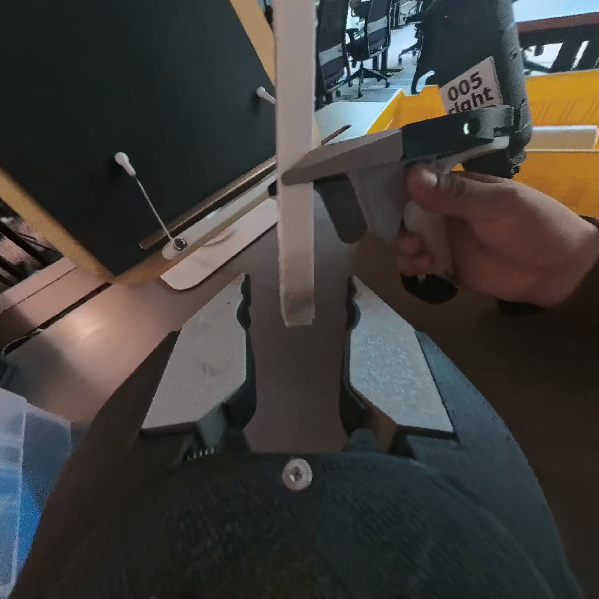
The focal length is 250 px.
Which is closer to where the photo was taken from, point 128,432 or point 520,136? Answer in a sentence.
Pretty sure it's point 128,432.
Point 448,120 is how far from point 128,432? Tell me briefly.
Around 7.2 inches.
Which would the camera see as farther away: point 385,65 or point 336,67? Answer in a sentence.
The farther one is point 385,65.
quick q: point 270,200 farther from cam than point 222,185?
yes
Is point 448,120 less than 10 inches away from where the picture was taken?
yes
